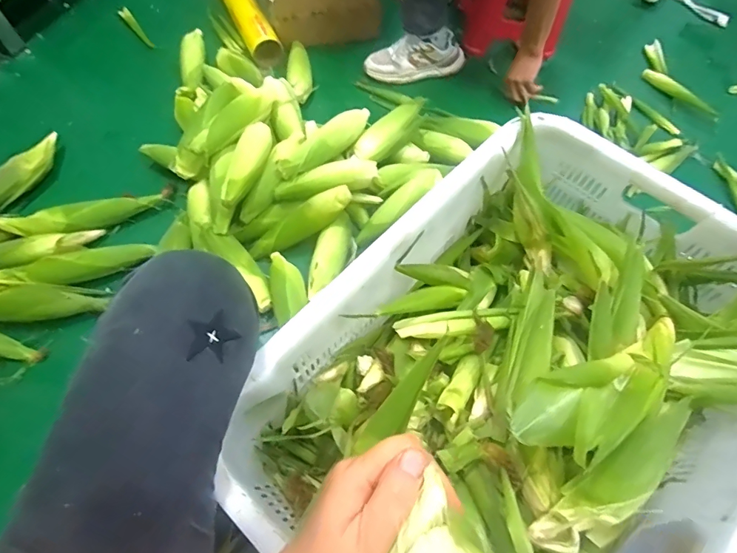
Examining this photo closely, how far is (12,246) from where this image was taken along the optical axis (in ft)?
2.855

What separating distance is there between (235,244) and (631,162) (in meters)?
0.715

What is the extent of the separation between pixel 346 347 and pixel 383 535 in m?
0.407

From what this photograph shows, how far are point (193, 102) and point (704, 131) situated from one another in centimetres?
131.2

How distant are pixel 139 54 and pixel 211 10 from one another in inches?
10.06

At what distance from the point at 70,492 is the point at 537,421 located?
0.421 metres

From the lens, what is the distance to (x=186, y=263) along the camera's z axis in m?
0.397

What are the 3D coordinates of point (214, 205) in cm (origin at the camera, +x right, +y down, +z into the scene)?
(-31.5, -14.6, 87.3)

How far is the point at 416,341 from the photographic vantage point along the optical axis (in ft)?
1.947

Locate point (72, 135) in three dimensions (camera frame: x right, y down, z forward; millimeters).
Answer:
(-768, -366, 1107)

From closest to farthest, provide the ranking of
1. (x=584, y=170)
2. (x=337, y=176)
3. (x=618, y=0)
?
1. (x=584, y=170)
2. (x=337, y=176)
3. (x=618, y=0)

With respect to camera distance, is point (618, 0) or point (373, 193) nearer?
point (373, 193)

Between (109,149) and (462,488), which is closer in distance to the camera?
(462,488)

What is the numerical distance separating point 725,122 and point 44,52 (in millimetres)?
1930

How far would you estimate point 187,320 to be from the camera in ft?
1.201

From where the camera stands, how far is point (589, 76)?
1242 millimetres

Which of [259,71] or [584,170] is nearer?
[584,170]

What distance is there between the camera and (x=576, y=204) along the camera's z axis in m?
0.701

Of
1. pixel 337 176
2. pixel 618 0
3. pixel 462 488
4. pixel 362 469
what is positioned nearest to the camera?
pixel 362 469

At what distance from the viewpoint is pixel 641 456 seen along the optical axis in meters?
0.447

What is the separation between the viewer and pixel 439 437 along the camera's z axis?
560mm

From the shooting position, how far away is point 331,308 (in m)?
0.506

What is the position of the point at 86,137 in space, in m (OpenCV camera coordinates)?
(-0.736, -0.363, 1.116)
